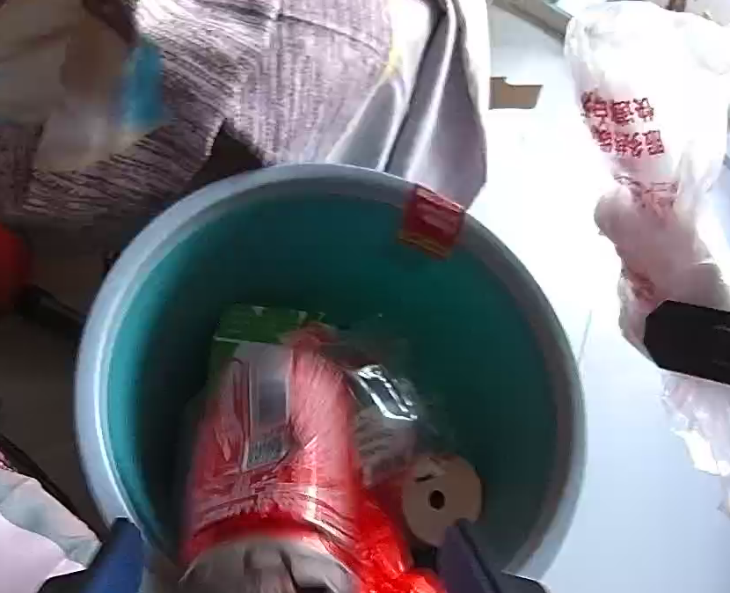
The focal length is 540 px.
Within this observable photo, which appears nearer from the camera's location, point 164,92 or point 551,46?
point 164,92

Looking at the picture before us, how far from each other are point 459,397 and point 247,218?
162mm

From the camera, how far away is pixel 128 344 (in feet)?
0.744

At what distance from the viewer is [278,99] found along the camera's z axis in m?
0.257

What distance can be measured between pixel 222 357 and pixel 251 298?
0.133 feet

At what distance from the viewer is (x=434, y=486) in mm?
280

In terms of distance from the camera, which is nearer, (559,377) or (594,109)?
(594,109)

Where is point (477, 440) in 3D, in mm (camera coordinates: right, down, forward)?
(68, 82, 307)

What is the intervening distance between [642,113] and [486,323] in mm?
184

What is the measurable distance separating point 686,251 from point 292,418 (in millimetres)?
154

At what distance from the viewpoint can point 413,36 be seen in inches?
13.66

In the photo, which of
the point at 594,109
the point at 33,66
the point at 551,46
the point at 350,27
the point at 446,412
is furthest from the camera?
the point at 551,46

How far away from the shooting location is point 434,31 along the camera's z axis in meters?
0.377

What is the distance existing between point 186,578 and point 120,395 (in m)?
0.094

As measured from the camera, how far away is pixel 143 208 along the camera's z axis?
0.243m

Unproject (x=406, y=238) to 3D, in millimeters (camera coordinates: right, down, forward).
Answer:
(23, -32, 300)

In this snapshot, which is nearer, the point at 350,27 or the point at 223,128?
the point at 223,128

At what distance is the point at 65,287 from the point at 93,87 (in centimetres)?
49.9

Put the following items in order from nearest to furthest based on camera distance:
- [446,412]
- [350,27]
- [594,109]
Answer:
[594,109]
[350,27]
[446,412]

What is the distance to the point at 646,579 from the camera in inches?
26.75

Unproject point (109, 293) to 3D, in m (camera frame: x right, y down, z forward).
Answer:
(-0.104, -0.004, 0.205)

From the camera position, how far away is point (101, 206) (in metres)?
0.228

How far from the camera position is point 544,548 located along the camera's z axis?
0.209 meters
